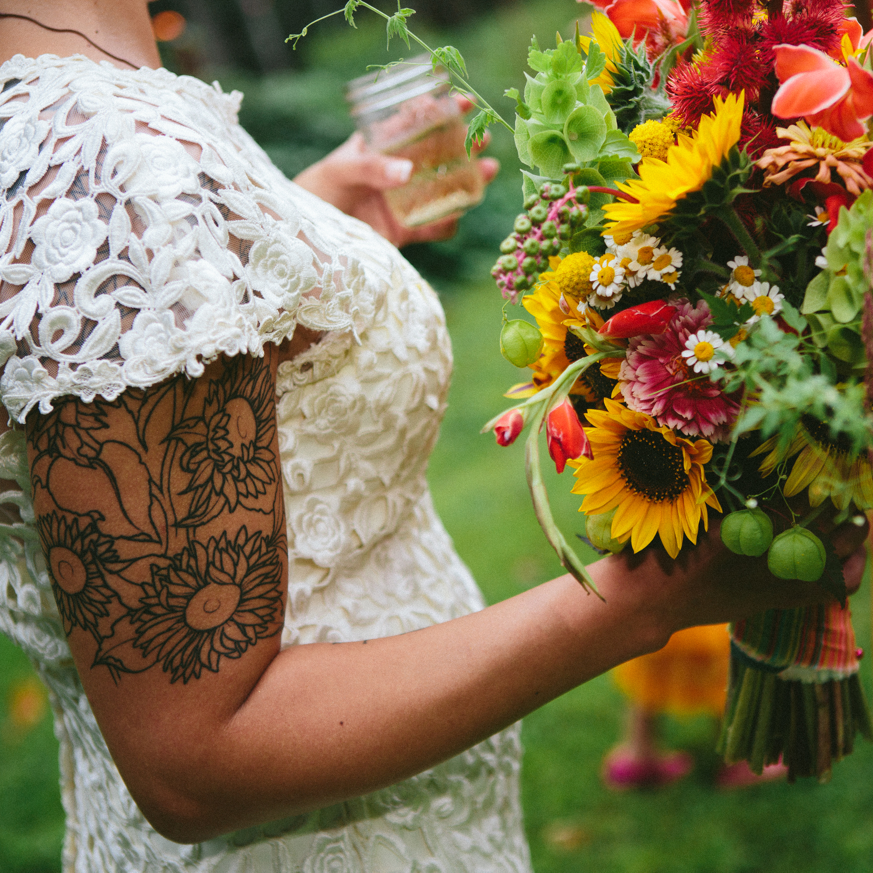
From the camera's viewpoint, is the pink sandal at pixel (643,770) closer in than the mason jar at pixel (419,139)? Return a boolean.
false
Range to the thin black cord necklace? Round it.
The depth is 64 cm.
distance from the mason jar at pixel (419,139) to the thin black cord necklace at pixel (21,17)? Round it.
They're about 32 cm apart.
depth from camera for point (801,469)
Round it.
Approximately 57 cm.
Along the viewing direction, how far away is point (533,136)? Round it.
It's 60 cm away.
